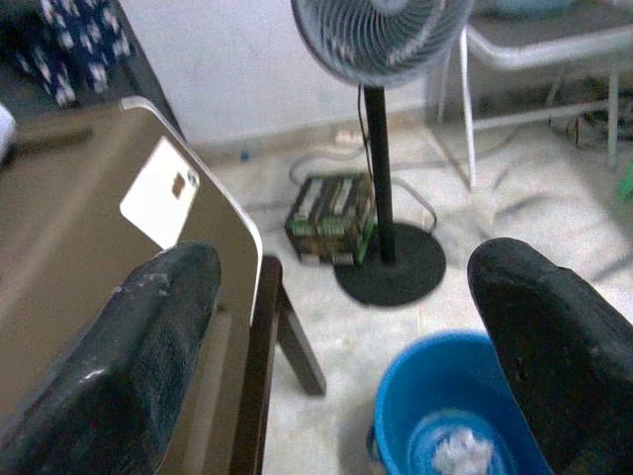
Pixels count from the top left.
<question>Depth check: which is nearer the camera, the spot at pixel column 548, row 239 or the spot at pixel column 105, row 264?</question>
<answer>The closer one is the spot at pixel column 105, row 264.</answer>
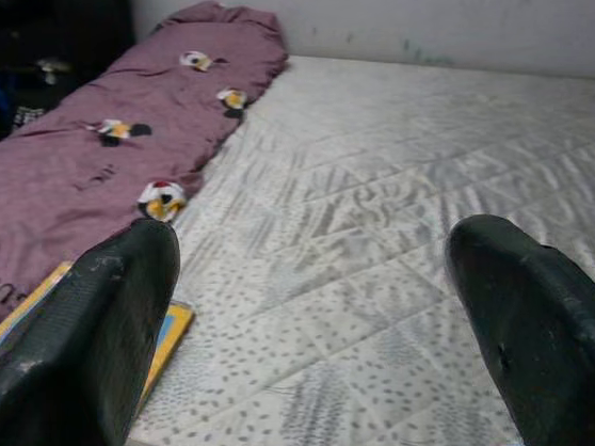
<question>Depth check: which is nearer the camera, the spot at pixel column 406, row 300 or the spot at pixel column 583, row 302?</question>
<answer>The closer one is the spot at pixel column 583, row 302.</answer>
